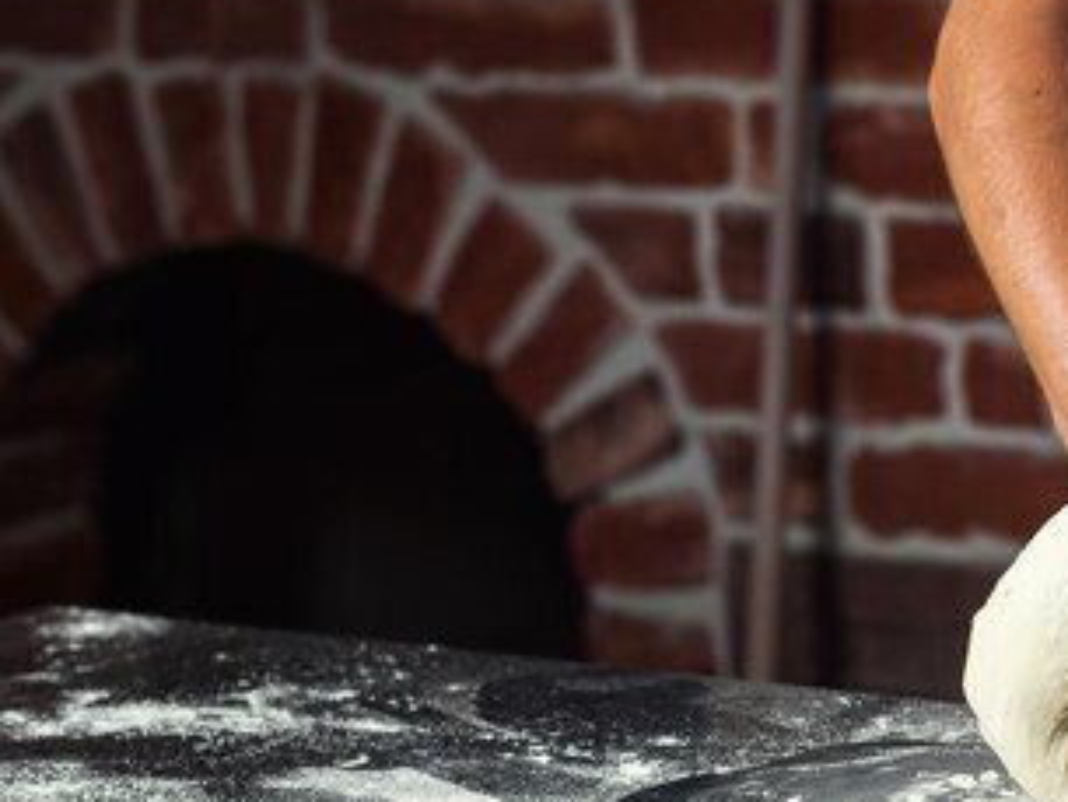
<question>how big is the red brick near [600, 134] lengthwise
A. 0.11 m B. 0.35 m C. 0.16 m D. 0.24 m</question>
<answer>D. 0.24 m</answer>
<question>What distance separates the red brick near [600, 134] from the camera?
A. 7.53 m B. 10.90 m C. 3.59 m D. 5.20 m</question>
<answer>C. 3.59 m</answer>
